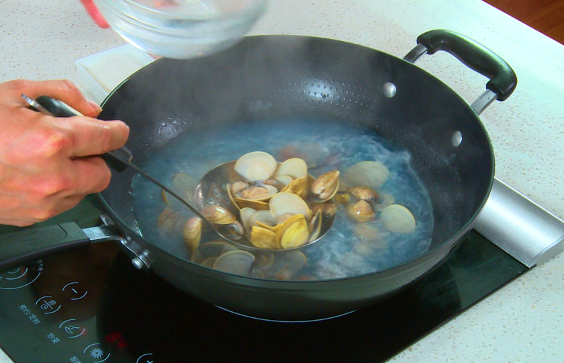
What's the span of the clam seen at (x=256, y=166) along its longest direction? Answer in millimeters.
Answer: 36 mm
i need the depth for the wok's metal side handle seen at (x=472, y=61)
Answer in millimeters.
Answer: 571 mm
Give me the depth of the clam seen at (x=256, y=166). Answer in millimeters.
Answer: 589 mm
